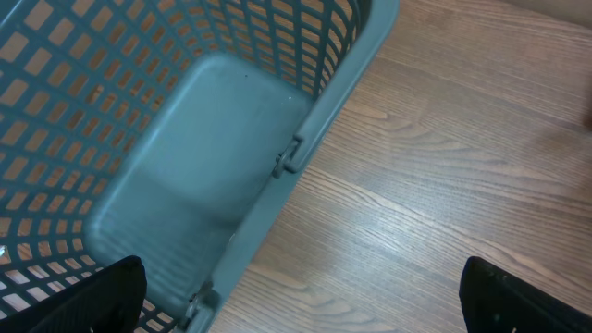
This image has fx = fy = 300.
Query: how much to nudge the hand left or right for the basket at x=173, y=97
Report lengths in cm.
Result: Left by 19.3 centimetres
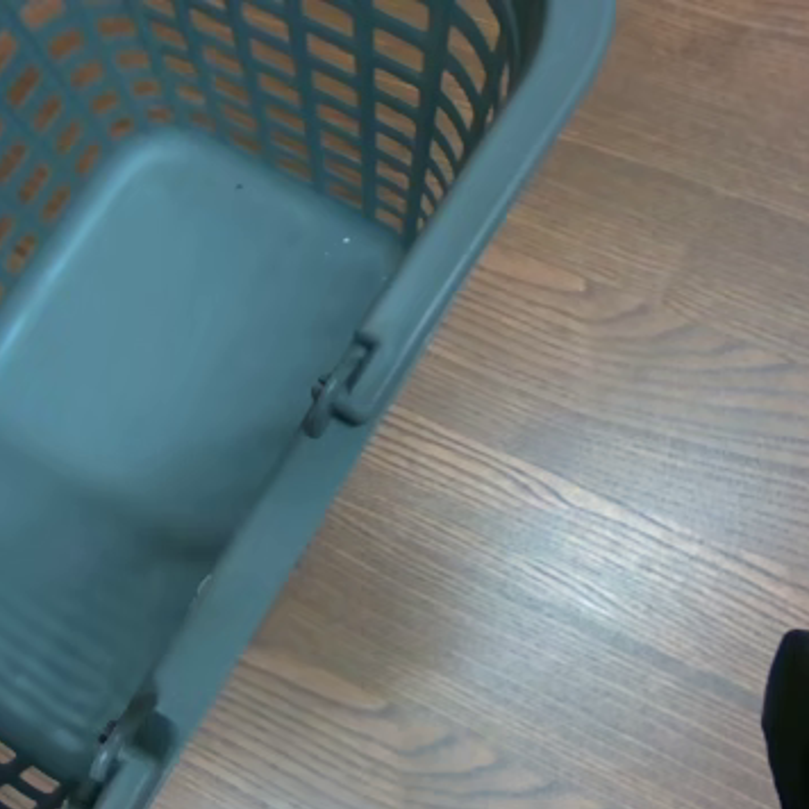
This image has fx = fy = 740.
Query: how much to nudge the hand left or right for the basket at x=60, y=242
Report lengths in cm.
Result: Left by 19.5 centimetres
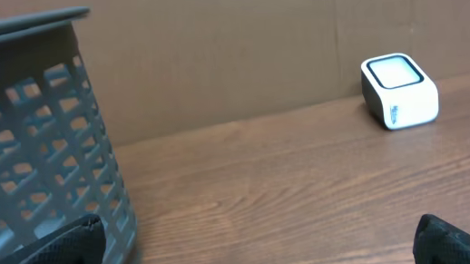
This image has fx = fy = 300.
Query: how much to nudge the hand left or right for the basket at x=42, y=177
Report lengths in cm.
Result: Left by 15.1 centimetres
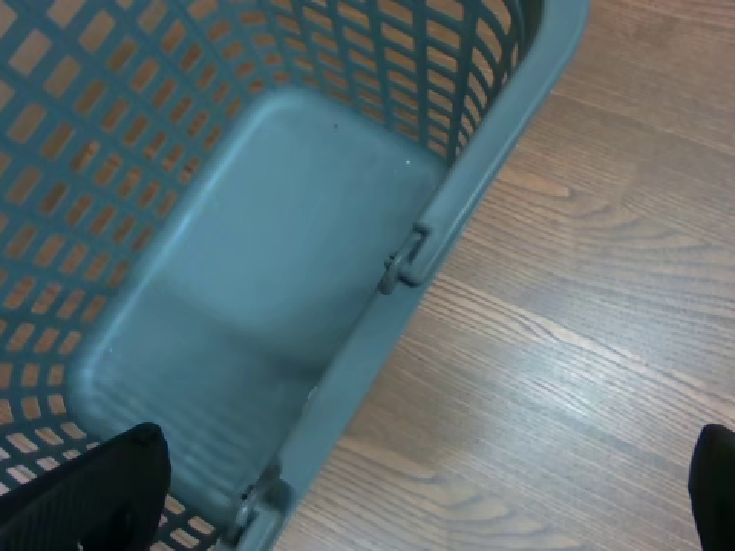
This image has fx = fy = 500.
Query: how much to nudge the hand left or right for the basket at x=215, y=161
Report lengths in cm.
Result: Left by 19.3 centimetres
